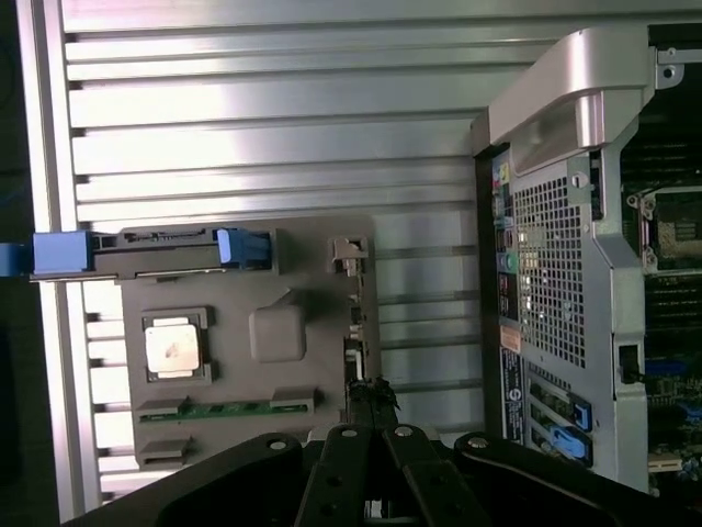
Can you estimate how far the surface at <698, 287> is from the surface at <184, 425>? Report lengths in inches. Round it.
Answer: 18 inches
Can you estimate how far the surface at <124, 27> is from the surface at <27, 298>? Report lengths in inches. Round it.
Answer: 45 inches
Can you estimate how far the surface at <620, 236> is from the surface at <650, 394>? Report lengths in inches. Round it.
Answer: 9 inches
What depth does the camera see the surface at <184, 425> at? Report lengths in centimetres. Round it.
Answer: 37 centimetres
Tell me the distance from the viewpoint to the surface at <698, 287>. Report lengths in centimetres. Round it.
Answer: 37 centimetres
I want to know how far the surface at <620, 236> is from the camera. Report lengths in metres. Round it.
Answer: 0.23 metres
